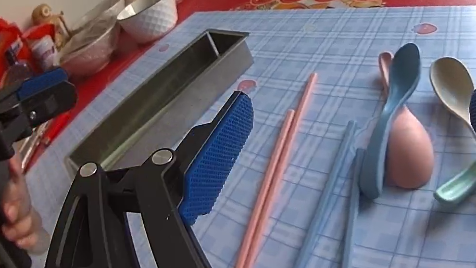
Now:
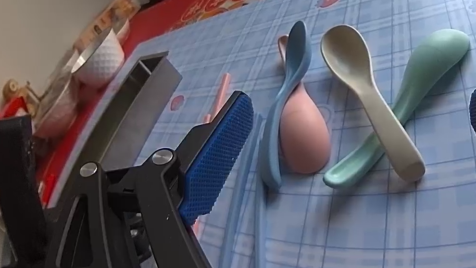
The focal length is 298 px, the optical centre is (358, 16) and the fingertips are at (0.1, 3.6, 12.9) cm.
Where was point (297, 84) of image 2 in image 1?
[404, 103]
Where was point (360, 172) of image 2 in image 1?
[466, 193]
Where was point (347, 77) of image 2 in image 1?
[455, 106]
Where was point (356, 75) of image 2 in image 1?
[462, 107]
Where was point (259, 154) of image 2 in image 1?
[355, 162]
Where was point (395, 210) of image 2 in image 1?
out of view
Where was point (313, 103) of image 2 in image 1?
[420, 124]
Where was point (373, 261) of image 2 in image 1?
out of view
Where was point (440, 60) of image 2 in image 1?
out of view
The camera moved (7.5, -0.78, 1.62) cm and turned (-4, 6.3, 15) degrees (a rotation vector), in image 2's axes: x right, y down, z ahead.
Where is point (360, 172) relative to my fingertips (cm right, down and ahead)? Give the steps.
Match in image 1: (466, 193)
Lens distortion: too large to triangulate
Depth ~ 15.5 cm
Right of the camera ~ 0.1 cm
Down from the camera ~ 8.9 cm
From the fingertips = (right, down, depth) - fingertips = (0.1, 8.9, 15.5) - (0.1, 3.6, 12.9) = (0.0, 5.3, 2.6) cm
Between the fingers? no
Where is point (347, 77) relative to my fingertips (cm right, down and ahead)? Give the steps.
Match in image 1: (455, 106)
Lens distortion: too large to triangulate
Depth ~ 21.9 cm
Right of the camera = (x - centre x) * depth / focal length = (347 - 358) * 21.9 / 298 = -0.8 cm
Down from the camera = (y - centre y) * depth / focal length = (77 - 16) * 21.9 / 298 = 4.5 cm
From the fingertips = (right, down, depth) - fingertips = (-0.8, 4.5, 21.9) - (0.1, 3.6, 12.9) = (-0.9, 0.9, 9.0) cm
Between the fingers? no
